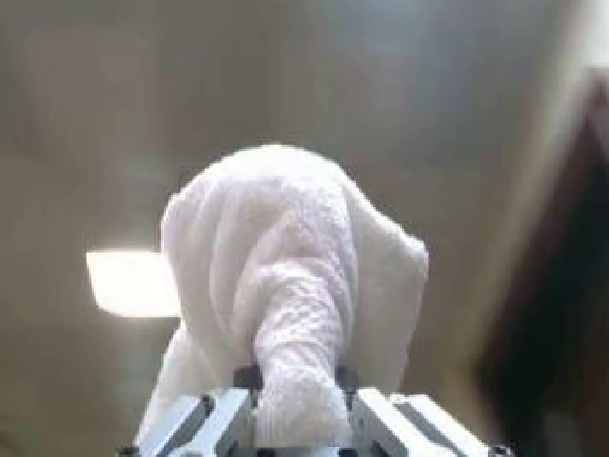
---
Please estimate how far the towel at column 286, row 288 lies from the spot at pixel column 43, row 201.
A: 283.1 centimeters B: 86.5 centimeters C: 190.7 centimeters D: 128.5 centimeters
D
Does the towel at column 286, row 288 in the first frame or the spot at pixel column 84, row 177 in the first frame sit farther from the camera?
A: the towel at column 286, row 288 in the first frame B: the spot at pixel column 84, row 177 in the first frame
B
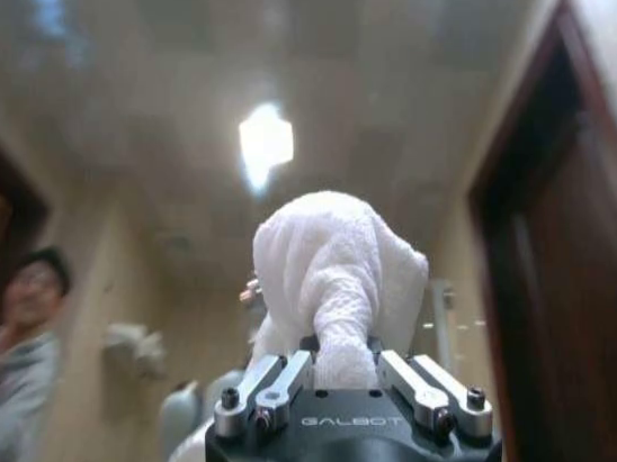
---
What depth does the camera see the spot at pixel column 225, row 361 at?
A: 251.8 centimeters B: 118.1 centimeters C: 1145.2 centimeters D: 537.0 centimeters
A
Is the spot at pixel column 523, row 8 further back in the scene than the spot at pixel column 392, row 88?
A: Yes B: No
B
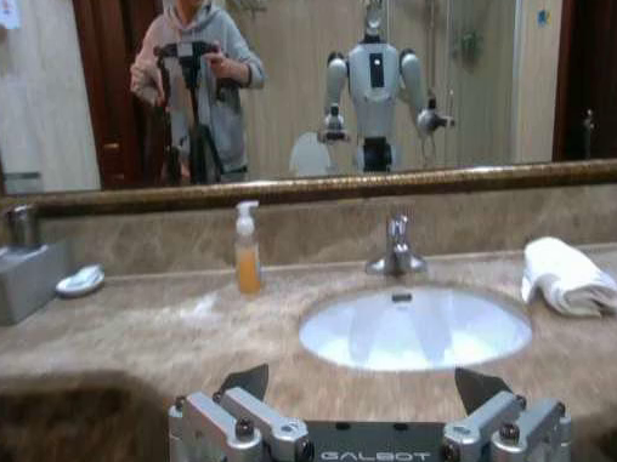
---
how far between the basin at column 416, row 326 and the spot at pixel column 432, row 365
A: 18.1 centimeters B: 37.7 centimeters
A
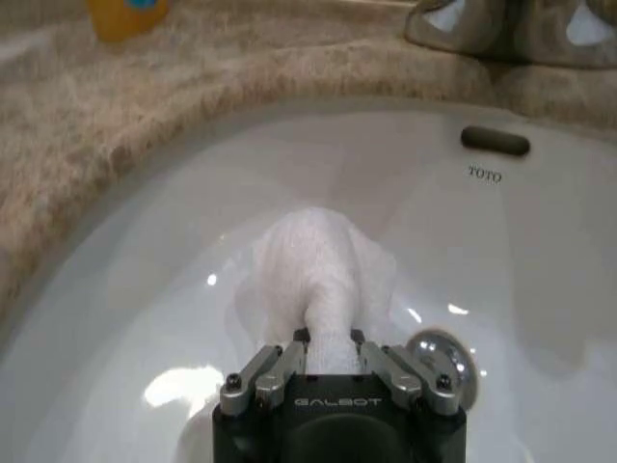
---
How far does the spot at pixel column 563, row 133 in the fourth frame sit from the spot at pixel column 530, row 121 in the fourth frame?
2.0 centimeters.
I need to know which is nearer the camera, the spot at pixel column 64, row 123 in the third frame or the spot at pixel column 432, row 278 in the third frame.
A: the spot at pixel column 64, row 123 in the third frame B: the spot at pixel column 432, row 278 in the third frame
B
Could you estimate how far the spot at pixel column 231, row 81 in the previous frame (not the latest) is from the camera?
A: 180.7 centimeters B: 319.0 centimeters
A
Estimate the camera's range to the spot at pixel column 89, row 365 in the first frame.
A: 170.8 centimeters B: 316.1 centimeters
A
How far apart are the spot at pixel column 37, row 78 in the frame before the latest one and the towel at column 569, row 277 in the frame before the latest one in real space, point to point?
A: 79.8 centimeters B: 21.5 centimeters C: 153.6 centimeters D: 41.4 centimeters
C
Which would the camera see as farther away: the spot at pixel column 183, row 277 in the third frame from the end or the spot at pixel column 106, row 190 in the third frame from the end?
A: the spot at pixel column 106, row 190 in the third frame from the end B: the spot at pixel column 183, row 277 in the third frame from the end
B
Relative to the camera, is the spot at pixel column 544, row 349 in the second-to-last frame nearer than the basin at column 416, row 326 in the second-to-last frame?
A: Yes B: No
A
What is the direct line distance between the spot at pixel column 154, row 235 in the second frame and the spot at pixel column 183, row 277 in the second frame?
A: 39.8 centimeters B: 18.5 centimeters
A
